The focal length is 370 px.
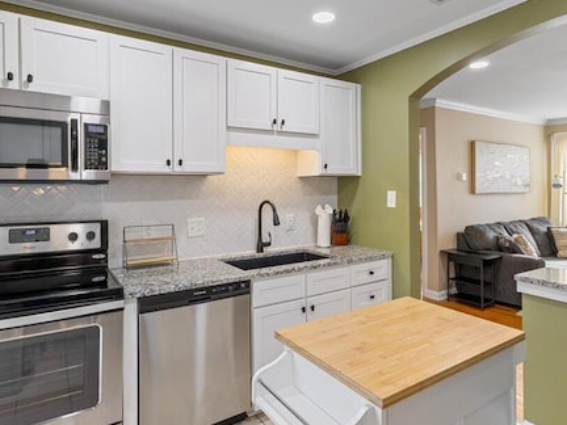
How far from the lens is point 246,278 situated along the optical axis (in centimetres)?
230

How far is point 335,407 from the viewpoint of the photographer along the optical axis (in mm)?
1207

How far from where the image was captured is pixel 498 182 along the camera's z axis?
5597mm

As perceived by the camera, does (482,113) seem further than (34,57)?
Yes

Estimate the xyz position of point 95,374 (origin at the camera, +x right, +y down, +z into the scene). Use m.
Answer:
(-0.91, 0.77, 1.85)

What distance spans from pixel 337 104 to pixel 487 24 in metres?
1.21

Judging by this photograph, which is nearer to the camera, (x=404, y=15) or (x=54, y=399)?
(x=54, y=399)

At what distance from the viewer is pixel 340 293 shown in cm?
275

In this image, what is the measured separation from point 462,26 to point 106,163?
7.89ft

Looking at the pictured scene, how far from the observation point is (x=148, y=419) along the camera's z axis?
6.73 ft

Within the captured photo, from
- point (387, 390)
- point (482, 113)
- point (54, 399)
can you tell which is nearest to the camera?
point (387, 390)

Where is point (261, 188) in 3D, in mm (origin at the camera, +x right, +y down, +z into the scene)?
(-178, -208, 3065)

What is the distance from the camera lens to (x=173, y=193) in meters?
2.68

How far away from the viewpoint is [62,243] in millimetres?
2131

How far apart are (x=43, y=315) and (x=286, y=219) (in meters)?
1.92

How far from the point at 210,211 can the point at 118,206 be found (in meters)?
0.64

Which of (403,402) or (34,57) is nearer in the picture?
(403,402)

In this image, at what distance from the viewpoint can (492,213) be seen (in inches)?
221

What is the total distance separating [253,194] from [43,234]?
1460 mm

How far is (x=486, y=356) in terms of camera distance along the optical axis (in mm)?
1263

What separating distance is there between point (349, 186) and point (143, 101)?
1.93 meters

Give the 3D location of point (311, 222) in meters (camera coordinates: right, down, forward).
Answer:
(0.26, 0.08, 3.38)

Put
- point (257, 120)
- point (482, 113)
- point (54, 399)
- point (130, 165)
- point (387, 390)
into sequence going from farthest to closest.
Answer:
point (482, 113), point (257, 120), point (130, 165), point (54, 399), point (387, 390)
